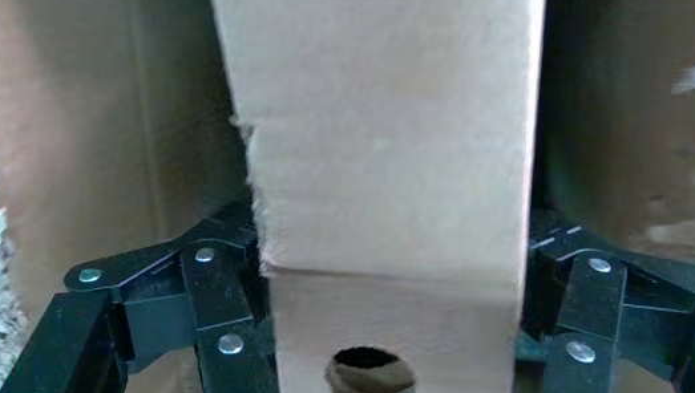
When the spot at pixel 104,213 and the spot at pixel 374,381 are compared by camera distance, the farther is the spot at pixel 104,213.
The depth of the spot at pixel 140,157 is 33 cm.
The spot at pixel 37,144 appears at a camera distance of 25 cm.
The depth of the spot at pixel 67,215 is 28 cm.
